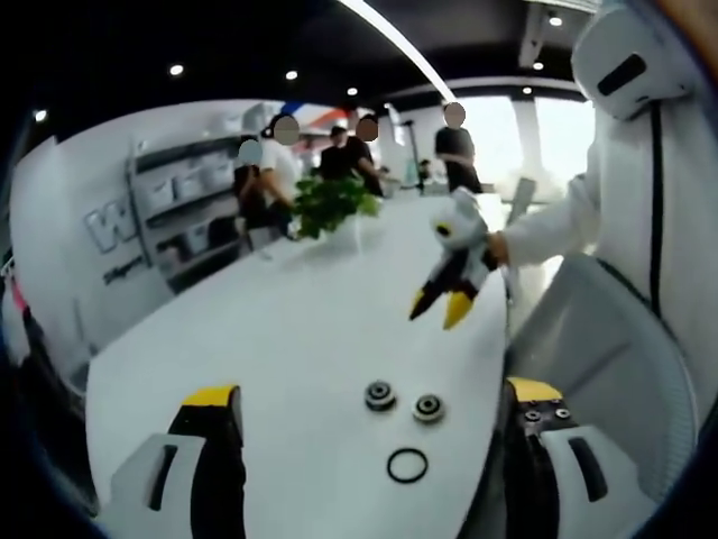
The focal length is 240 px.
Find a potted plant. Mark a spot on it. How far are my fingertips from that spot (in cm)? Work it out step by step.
Where the fingertips would meet: pixel (373, 386), depth ≈ 11.6 cm
Potted plant: pixel (331, 202), depth ≈ 81.7 cm
Forward = object depth - fingertip depth = 81.7 - 11.6 = 70.1 cm
Right of the fingertips ≈ -13.0 cm
Down from the fingertips ≈ -31.6 cm
Total distance = √(forward² + right² + down²) = √(70.1² + (-13.0)² + (-31.6)²) = 78.0 cm
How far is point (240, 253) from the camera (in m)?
2.256
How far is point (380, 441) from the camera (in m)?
0.237
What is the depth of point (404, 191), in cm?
209.6
